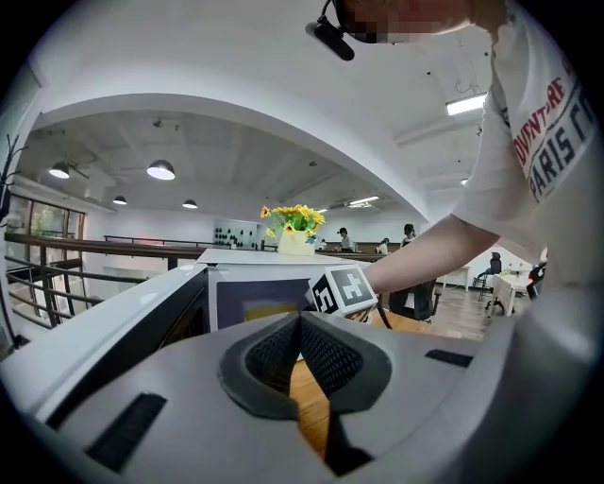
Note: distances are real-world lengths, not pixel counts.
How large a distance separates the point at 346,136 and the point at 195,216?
561.6 centimetres

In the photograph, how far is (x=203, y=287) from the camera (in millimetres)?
165

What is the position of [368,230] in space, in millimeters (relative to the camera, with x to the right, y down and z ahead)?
(2728, -502, 5389)

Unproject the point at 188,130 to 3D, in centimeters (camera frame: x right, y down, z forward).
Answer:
(-252.9, -252.4, 221.4)

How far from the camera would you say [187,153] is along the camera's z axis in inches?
115.63

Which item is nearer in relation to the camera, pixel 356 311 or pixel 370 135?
pixel 356 311

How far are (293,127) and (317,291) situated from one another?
141.9 cm

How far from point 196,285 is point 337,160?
1839mm

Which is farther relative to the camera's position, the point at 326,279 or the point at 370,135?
the point at 370,135

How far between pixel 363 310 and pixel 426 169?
4.95m

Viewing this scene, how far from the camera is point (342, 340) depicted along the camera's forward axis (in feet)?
0.21

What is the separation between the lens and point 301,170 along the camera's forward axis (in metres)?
4.09

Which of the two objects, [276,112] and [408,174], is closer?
[276,112]

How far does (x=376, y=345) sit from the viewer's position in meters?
0.05

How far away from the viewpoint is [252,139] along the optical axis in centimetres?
281.4

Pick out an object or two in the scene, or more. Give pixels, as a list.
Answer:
- microwave (246, 285)

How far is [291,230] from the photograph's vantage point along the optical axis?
0.41 meters

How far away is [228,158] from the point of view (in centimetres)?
346.6
